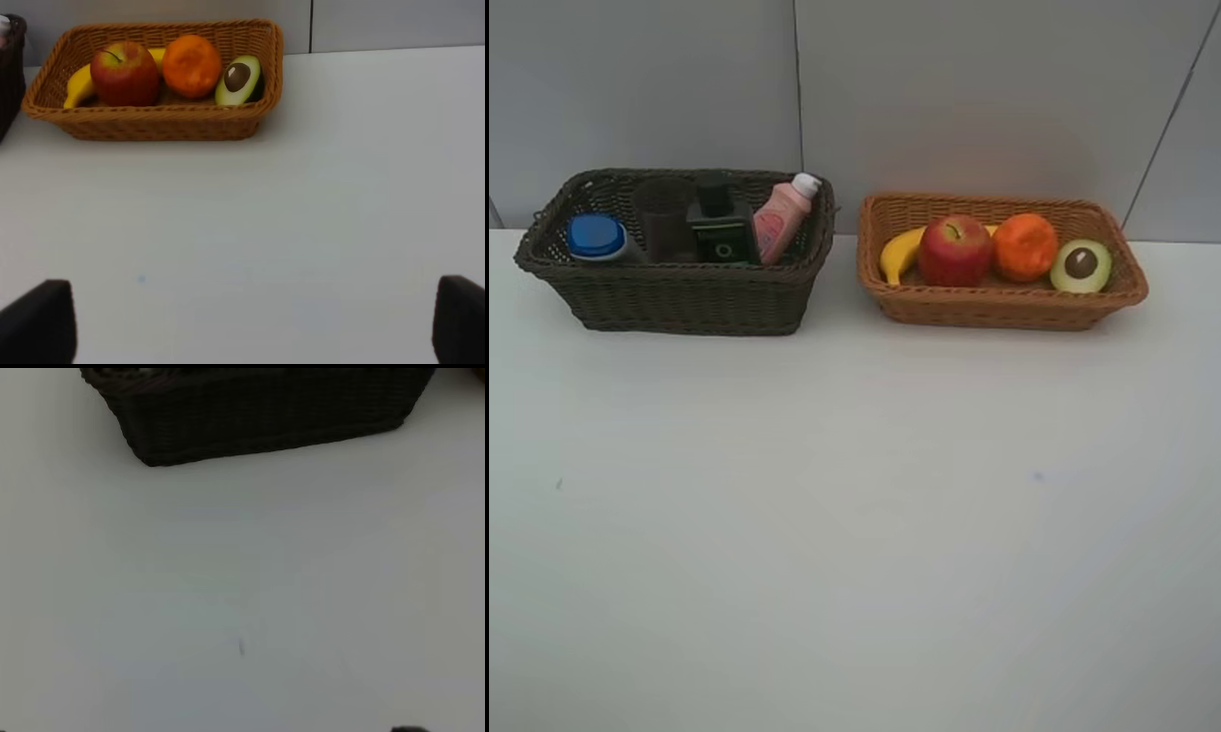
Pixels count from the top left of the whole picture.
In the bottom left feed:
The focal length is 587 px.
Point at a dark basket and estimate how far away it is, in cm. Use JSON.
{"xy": [256, 416], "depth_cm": 47.1}
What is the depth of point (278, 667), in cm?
39.8
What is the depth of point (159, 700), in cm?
39.0
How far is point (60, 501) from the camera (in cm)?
50.0
